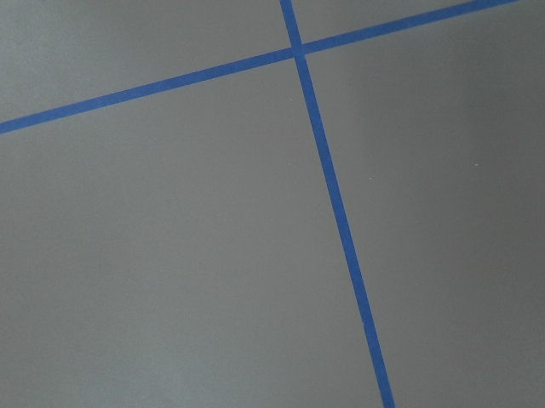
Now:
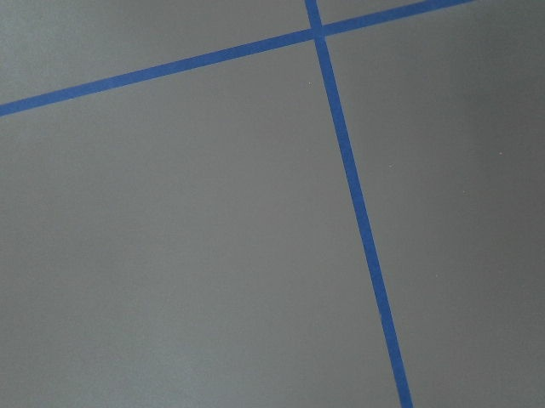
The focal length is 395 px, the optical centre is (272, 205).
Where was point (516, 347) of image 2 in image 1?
[496, 352]
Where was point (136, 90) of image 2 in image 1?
[124, 109]
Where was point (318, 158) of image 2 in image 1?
[299, 172]
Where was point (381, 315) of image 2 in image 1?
[364, 323]
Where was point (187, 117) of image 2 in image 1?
[173, 134]
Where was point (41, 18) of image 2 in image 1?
[31, 41]
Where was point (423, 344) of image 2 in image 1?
[405, 351]
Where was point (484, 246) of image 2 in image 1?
[463, 255]
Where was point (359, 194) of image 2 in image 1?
[340, 206]
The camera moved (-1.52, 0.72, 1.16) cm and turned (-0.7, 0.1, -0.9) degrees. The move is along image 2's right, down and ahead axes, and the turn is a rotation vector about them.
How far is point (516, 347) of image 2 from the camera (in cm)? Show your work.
Match in image 1: (496, 352)
Lens distortion: small
With the camera's turn undone = (496, 352) rotated by (0.7, -0.1, 0.9) degrees = (492, 350)
Shift in x = 492 − 516 = -24 px
Pixels from centre = 492 − 272 = 220 px
Depth = (focal length × move right − pixels from centre × move ahead) / shift = (395 × (-1.52) − 220 × 1.16) / (-24) = (-600.4 − 255.2) / (-24) = -855.6 / (-24) = 35.6 cm
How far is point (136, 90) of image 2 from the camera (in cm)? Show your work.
Match in image 1: (124, 109)
Lens distortion: small
With the camera's turn undone = (124, 109) rotated by (0.7, -0.1, 0.9) degrees = (124, 101)
Shift in x = 124 − 136 = -12 px
Pixels from centre = 124 − 272 = -148 px
Depth = (focal length × move right − pixels from centre × move ahead) / shift = (395 × (-1.52) − (-148) × 1.16) / (-12) = (-600.4 − (-171.68)) / (-12) = -428.72 / (-12) = 35.7 cm
